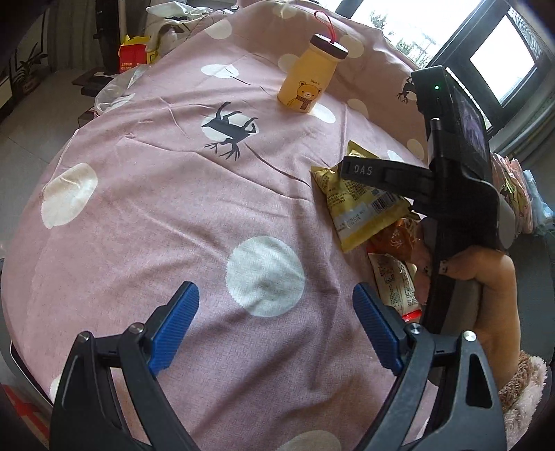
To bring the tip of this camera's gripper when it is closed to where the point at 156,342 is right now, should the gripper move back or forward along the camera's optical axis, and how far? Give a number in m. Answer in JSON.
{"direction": "back", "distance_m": 0.067}

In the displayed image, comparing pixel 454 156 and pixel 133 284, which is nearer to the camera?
pixel 454 156

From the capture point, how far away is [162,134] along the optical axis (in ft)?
0.607

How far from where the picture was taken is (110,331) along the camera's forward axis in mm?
96

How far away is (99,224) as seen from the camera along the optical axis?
0.124 meters

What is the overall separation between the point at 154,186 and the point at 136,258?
6.5cm

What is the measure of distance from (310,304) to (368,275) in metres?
0.080

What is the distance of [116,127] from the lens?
0.163 m

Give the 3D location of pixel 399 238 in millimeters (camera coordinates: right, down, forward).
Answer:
(124, 11, 191)

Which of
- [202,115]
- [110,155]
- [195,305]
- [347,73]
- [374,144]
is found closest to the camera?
[195,305]

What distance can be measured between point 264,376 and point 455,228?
156 mm

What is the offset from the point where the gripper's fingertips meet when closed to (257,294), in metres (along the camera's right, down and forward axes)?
(-0.016, 0.017, 0.026)

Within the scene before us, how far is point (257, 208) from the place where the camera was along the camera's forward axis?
0.637 feet

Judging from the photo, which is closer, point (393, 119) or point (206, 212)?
point (206, 212)

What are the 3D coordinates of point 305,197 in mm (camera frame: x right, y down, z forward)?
(29, -30, 218)

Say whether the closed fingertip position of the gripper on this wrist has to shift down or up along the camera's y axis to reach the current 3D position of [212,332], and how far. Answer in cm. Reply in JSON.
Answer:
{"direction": "down", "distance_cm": 3.7}

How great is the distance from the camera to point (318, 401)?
4.86 inches

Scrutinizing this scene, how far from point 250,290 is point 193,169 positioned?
0.119 metres

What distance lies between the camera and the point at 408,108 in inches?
16.64

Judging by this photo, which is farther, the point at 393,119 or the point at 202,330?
the point at 393,119

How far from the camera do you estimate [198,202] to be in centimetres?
17.1

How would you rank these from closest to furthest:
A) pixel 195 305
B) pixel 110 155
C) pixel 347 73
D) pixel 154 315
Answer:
pixel 154 315 < pixel 195 305 < pixel 110 155 < pixel 347 73

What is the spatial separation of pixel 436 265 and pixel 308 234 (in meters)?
0.116

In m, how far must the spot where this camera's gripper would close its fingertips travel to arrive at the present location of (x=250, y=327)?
0.044

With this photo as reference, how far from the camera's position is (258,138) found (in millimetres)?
235

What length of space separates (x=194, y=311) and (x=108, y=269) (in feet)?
0.253

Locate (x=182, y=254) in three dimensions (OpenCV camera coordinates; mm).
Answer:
(-71, 20, 147)
